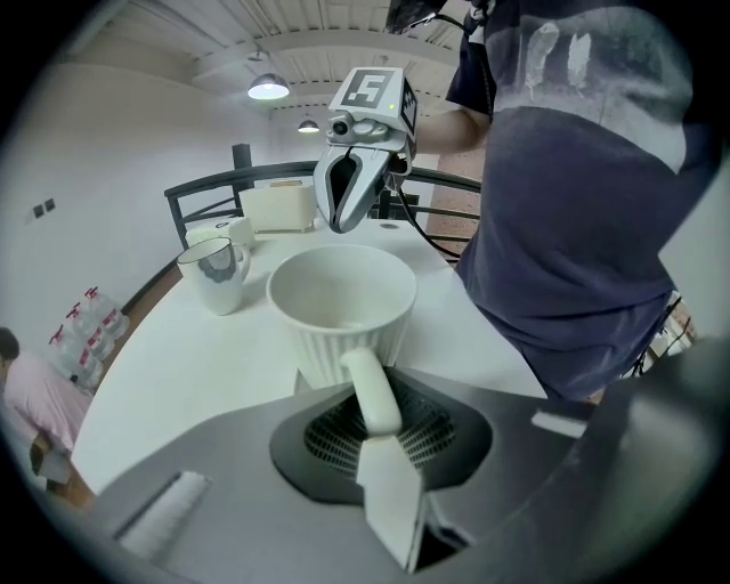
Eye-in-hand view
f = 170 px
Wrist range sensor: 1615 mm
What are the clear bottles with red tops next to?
The white wall on the left.

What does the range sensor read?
The wrist range sensor reads 1615 mm.

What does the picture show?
A fisheye view of a white table with two mugs and a pale toaster-like appliance, a gripper above it, and a person in a dark T-shirt standing beside it.

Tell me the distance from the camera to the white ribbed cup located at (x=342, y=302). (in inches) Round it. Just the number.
6

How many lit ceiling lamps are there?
Two lamps.

